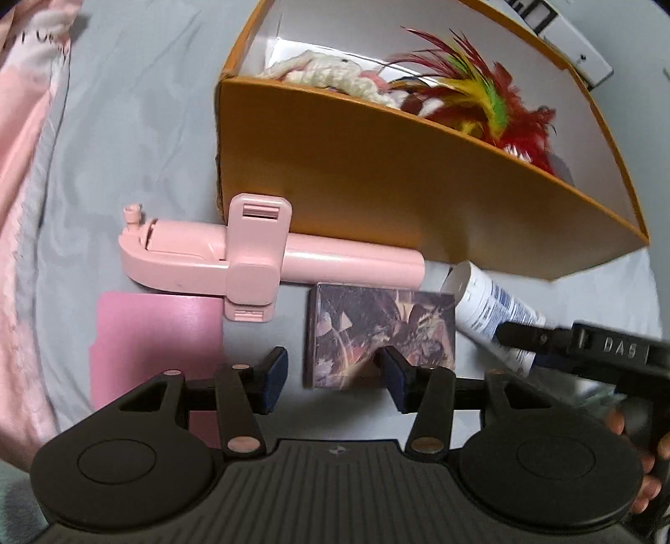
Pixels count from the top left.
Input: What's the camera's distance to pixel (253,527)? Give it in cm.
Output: 3.7 centimeters
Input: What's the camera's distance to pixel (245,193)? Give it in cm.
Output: 13.2 centimeters
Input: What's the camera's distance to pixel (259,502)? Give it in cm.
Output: 4.3 centimeters
